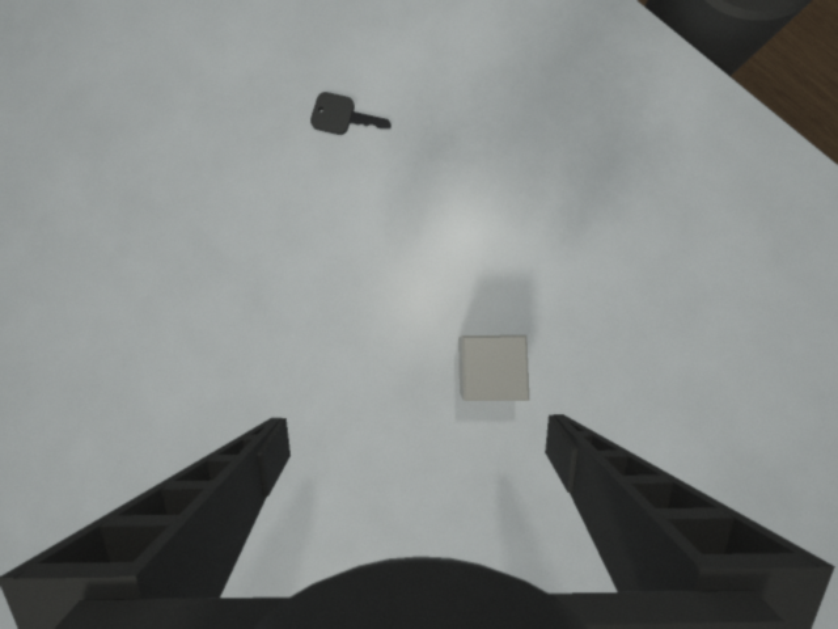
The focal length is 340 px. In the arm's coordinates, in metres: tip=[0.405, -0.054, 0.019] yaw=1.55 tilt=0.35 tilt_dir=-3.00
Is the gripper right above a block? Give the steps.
Block: pixel (494, 367)
Where the gripper would land: (426, 398)
Offset right in the picture: about 0.039 m
Offset up in the picture: about 0.022 m
Picture right, in the arm's axes = (cos(yaw), sin(yaw)) = (cos(1.55), sin(1.55)) = (0.021, 1.000)
Picture up, in the arm's axes = (-sin(yaw), cos(yaw)) = (-1.000, 0.021)
Move = offset right * picture right + offset up * picture up = 0.039 * (0.021, 1.000) + 0.022 * (-1.000, 0.021) = (-0.021, 0.039) m
Goal = tip + move = (0.405, -0.054) + (-0.021, 0.039) = (0.384, -0.015) m
Distance to move = sqrt((-0.021)^2 + 0.039^2) = 0.044 m
Lined up (within 0.02 m)? 0.044 >= 0.02, so no
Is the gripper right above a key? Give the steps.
Key: pixel (341, 114)
Where the gripper would land: (426, 398)
Offset right in the picture: about -0.058 m
Offset up in the picture: about 0.196 m
Picture right, in the arm's axes = (cos(yaw), sin(yaw)) = (cos(1.55), sin(1.55)) = (0.021, 1.000)
Picture up, in the arm's axes = (-sin(yaw), cos(yaw)) = (-1.000, 0.021)
Move = offset right * picture right + offset up * picture up = -0.058 * (0.021, 1.000) + 0.196 * (-1.000, 0.021) = (-0.197, -0.054) m
Goal = tip + move = (0.405, -0.054) + (-0.197, -0.054) = (0.208, -0.108) m
Distance to move = sqrt((-0.197)^2 + (-0.054)^2) = 0.204 m
Lined up (within 0.02 m)? 0.204 >= 0.02, so no
